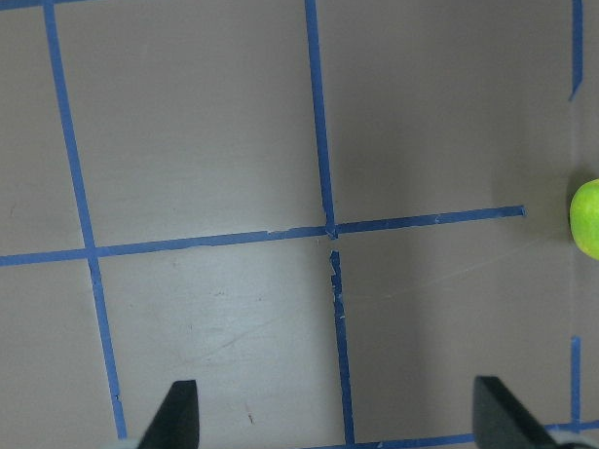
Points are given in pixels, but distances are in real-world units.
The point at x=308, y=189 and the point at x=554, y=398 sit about 13.5 inches from each other.
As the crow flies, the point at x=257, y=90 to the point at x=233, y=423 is 13.6 inches.
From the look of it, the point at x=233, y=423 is 19.0 inches from the camera.
